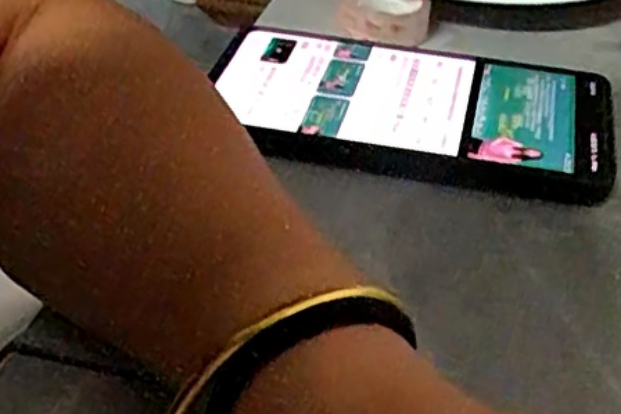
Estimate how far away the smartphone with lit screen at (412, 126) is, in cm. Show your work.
Endpoints: (211, 81), (614, 141)
Actual size ≈ 16.6 cm
Size in the image = √((614 - 211)² + (141 - 81)²) = 407 px
Focal length ≈ 770 px
Distance = focal length · actual size / size in the image = 770 · 16.6 / 407 = 31.4 cm
